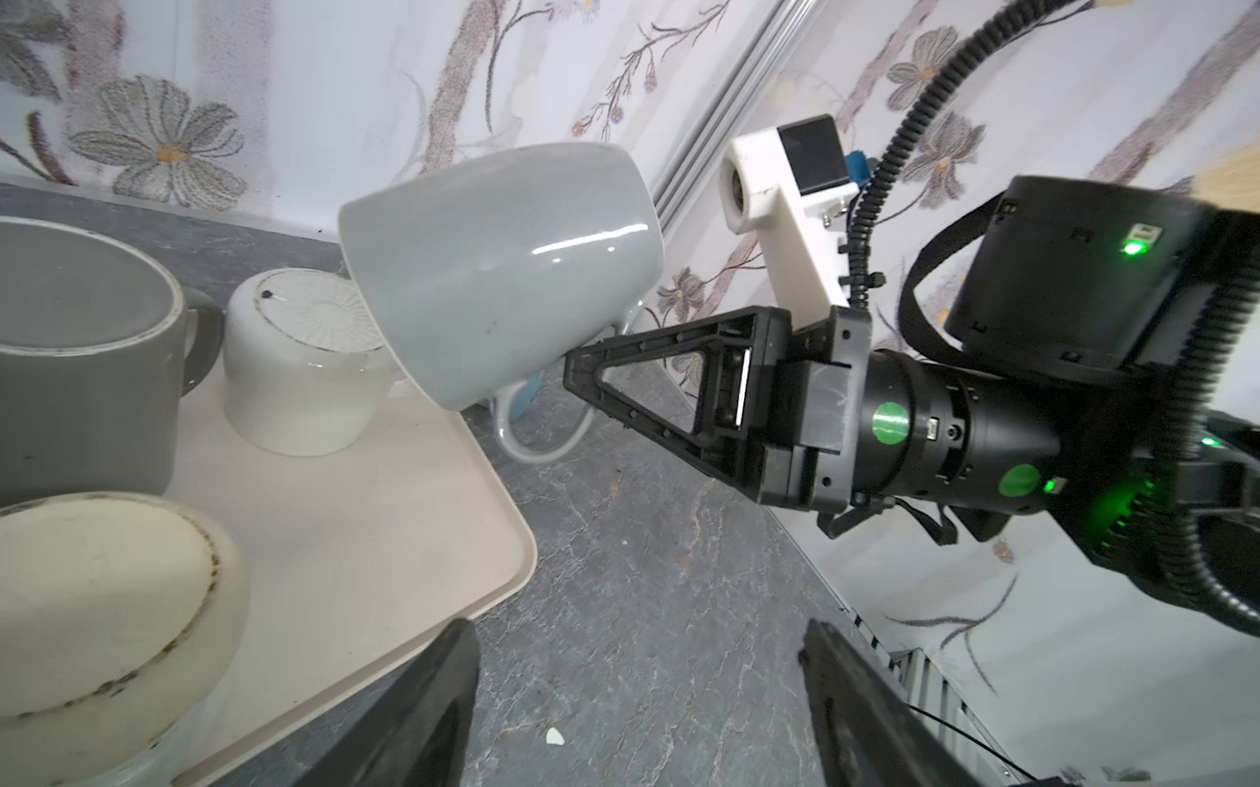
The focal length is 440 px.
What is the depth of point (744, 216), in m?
0.188
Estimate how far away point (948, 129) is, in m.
0.557
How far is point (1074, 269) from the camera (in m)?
0.145
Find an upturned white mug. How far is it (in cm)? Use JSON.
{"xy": [300, 368], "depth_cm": 24.4}
